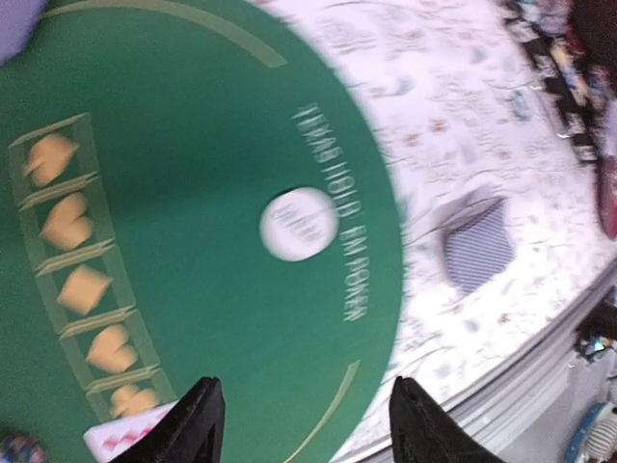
If I'm looking through this camera, how far away is the surface at (275, 320)?
[A] 434 millimeters
[B] 225 millimeters
[C] 839 millimeters
[D] 1620 millimeters
Answer:
B
Estimate depth: the surface at (275, 126).
[A] 419 millimeters
[B] 220 millimeters
Answer:
B
Given the surface at (278, 256) and the surface at (447, 53), return the one farther from the camera.
[A] the surface at (447, 53)
[B] the surface at (278, 256)
Answer:
A
Quick one: depth of the surface at (316, 385)?
[A] 238 millimeters
[B] 120 millimeters
Answer:
A
